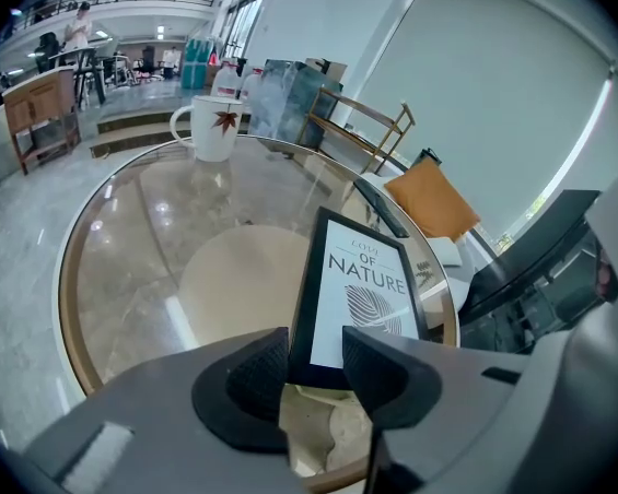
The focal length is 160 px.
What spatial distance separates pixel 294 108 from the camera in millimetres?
1042

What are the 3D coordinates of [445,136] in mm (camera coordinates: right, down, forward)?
(1053, -865, 908)

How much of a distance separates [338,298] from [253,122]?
1.755 metres

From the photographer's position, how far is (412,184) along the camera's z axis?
876mm

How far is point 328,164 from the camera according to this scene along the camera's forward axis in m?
0.452

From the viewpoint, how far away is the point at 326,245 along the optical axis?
18.4 cm

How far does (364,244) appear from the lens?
214mm

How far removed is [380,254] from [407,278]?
0.167 ft

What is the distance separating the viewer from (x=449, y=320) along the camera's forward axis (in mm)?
209

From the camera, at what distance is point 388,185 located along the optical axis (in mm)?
944

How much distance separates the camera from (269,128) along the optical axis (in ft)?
3.852

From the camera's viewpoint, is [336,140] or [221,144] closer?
[221,144]

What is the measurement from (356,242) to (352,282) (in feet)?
0.213

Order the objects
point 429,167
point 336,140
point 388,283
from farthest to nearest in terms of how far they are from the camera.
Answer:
point 336,140
point 429,167
point 388,283

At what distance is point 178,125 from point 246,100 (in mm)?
831

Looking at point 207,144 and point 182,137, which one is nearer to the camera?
point 207,144

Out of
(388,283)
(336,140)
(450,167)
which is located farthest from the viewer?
(336,140)

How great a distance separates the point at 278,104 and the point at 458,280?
65.16 inches

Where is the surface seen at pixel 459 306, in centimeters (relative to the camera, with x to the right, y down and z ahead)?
(72.9, 28.9, 60.3)

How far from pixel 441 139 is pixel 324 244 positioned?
59.92 inches

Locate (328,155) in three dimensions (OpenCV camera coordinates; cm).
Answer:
(18.7, -88.1, 146.5)

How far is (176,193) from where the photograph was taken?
0.246 metres

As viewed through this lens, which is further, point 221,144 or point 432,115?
point 432,115
